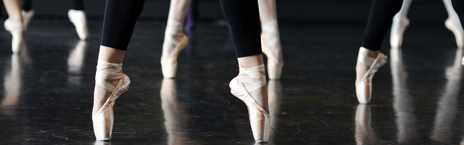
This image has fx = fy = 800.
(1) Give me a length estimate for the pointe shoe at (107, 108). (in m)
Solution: 0.27
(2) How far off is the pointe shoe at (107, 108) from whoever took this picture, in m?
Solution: 2.80
